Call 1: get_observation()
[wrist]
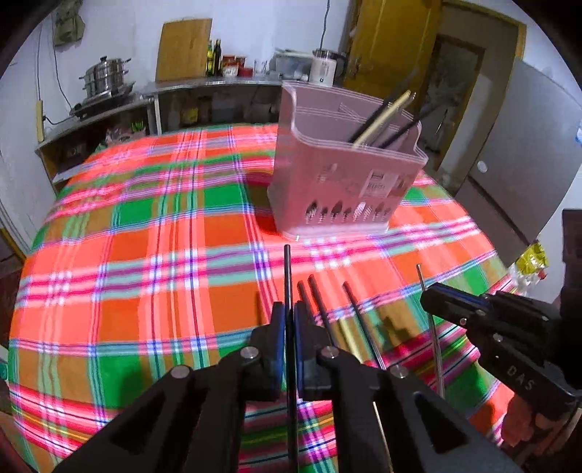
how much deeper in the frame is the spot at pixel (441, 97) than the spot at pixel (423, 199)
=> 200.9 cm
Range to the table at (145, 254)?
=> 18.7 cm
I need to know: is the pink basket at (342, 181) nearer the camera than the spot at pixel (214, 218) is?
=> Yes
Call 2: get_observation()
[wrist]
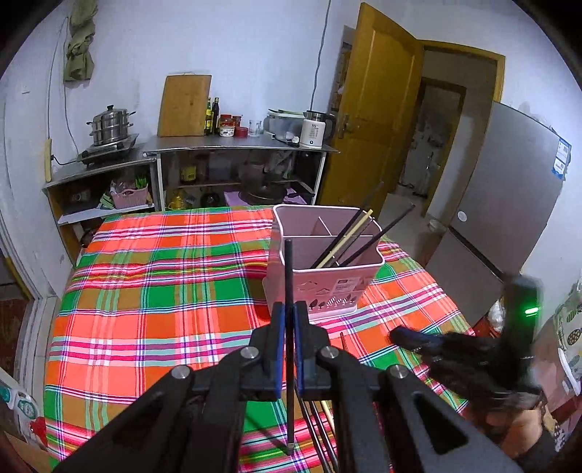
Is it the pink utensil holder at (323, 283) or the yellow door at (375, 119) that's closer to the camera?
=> The pink utensil holder
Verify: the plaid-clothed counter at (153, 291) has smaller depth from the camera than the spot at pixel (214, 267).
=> Yes
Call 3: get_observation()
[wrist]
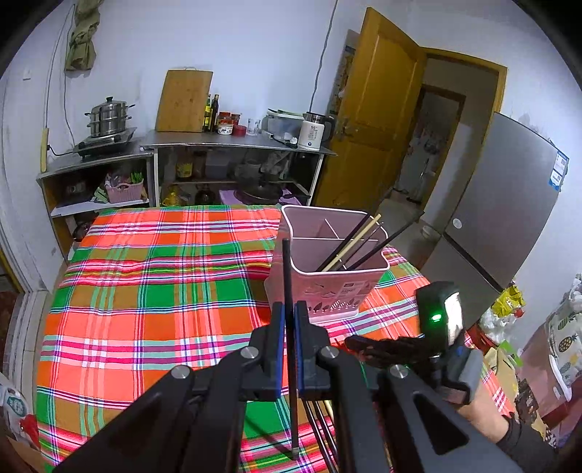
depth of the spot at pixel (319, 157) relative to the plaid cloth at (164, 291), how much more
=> 106.9 cm
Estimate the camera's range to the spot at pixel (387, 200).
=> 315.8 cm
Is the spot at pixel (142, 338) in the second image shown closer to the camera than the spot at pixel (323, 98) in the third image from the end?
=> No
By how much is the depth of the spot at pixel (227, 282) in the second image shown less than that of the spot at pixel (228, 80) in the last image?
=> 80.0 cm
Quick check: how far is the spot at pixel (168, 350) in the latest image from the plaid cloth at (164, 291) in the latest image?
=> 9.6 cm
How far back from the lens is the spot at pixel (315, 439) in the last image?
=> 18.3 cm
